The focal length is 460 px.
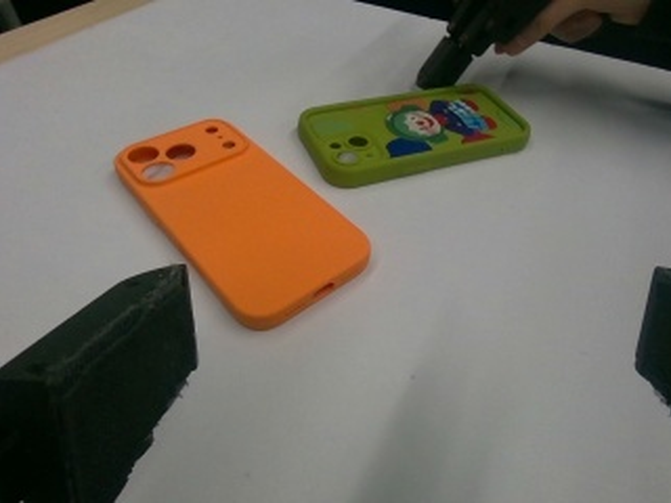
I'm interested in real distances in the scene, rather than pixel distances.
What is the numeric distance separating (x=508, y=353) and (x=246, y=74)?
0.287m

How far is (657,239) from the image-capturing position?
9.87 inches

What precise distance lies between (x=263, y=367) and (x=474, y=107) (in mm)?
240

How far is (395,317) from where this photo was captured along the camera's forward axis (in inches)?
8.33

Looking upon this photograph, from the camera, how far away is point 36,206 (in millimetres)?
256

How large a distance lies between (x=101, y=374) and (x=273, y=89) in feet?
1.044

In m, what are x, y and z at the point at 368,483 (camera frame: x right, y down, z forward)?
(0.012, 0.083, 0.163)

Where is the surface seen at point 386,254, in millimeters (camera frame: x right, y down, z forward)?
(27, 2, 238)

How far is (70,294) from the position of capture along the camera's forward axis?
0.712 feet

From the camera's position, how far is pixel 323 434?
175 mm

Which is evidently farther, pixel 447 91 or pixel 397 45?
pixel 397 45

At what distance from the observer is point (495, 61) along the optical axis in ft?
1.307

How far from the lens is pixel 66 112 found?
0.319m

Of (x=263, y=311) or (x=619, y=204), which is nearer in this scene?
(x=263, y=311)

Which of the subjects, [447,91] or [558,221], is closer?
[558,221]

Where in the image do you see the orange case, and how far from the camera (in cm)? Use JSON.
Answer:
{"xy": [248, 221], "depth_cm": 23.6}

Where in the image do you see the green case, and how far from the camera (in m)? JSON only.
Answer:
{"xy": [414, 130], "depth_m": 0.298}

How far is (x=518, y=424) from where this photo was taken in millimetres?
177

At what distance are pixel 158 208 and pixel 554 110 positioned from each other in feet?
0.978
